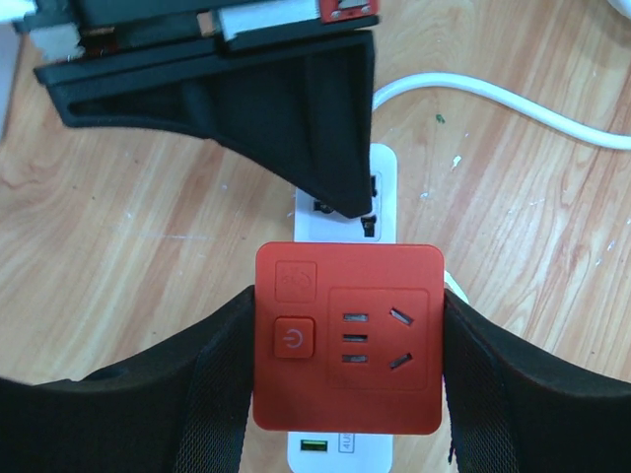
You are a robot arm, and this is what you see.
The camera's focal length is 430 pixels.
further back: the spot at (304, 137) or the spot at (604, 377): the spot at (304, 137)
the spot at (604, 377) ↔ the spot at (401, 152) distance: 7.0 inches
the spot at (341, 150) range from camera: 6.6 inches
